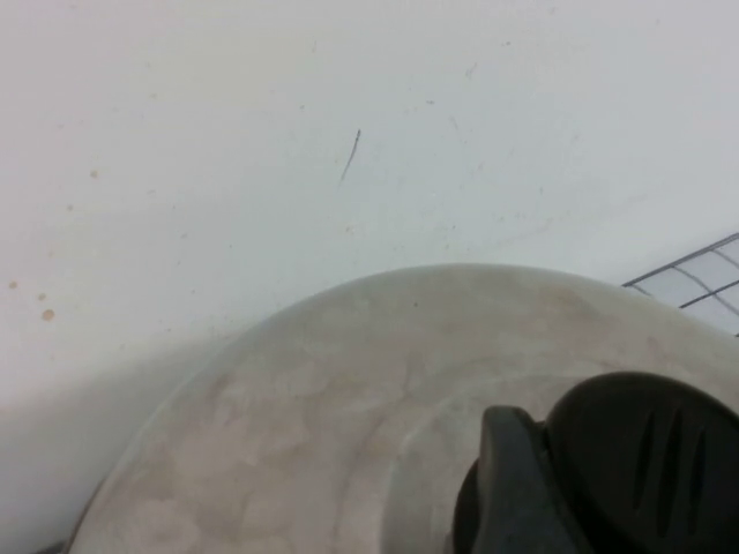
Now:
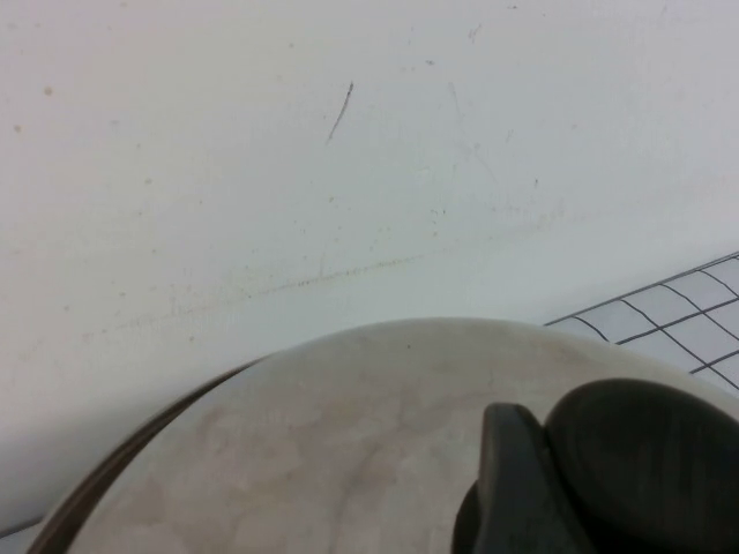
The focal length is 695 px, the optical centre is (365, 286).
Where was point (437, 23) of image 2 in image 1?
[434, 68]
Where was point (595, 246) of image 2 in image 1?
[602, 239]
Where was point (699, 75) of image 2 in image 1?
[697, 75]
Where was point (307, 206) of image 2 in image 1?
[326, 237]
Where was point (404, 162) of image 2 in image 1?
[412, 189]
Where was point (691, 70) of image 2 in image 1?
[688, 72]
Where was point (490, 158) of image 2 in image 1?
[493, 175]
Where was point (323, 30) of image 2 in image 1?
[331, 90]
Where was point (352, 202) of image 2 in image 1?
[366, 229]
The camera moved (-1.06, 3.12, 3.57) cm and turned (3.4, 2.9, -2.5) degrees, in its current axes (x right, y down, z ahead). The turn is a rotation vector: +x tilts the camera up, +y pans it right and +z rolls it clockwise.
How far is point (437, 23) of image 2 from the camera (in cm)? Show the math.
Same point in image 1: (434, 68)
Lens distortion: small
Without the rotation = (434, 68) rotated by (-3.4, -2.9, 2.5) degrees = (406, 116)
Parallax in y = 116 - 23 = 93 px
Pixels from centre = 116 - 286 = -170 px
Depth = (focal length × move down - pixels from centre × move ahead) / parallax = (695 × 3.12 - (-170) × 3.57) / 93 = (2168.4 - (-606.9)) / 93 = 2775.3 / 93 = 29.8 cm
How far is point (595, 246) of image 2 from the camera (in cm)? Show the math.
Same point in image 1: (602, 239)
Lens distortion: small
Without the rotation = (602, 239) rotated by (-3.4, -2.9, 2.5) degrees = (564, 290)
Parallax in y = 290 - 246 = 44 px
Pixels from centre = 290 - 286 = 4 px
Depth = (focal length × move down - pixels from centre × move ahead) / parallax = (695 × 3.12 - 4 × 3.57) / 44 = (2168.4 - 14.28) / 44 = 2154.12 / 44 = 49.0 cm
